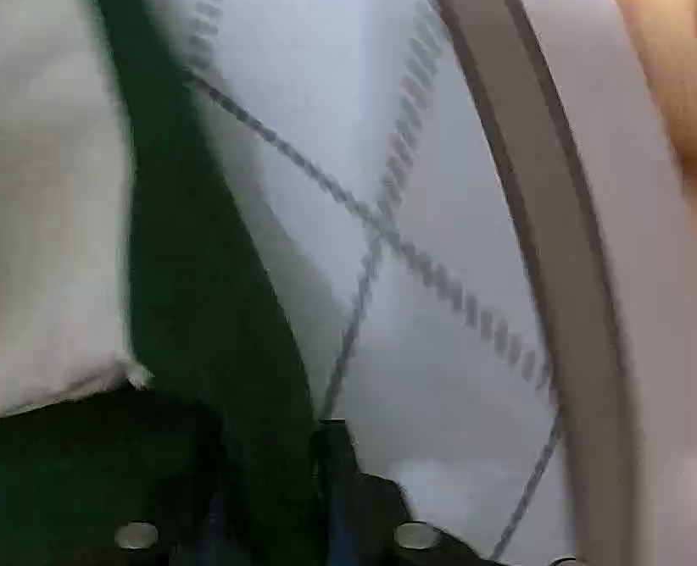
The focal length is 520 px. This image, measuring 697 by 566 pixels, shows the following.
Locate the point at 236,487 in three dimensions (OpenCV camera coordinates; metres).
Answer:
(-0.022, 0.042, 0.100)

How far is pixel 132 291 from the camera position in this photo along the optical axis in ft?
0.343

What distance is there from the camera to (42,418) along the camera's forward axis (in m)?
0.115

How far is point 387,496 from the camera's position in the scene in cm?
8.4

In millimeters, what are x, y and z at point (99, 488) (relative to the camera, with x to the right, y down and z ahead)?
(-60, 51, 112)

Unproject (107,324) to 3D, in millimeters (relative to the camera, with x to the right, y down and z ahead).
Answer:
(-52, 9, 105)

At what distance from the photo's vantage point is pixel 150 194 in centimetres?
10.7

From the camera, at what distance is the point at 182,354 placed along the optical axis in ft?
0.344

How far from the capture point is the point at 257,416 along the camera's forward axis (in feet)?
0.349

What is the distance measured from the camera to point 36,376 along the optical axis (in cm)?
10.8

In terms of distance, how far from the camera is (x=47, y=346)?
0.107 meters

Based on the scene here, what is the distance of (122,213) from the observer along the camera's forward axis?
10.5cm
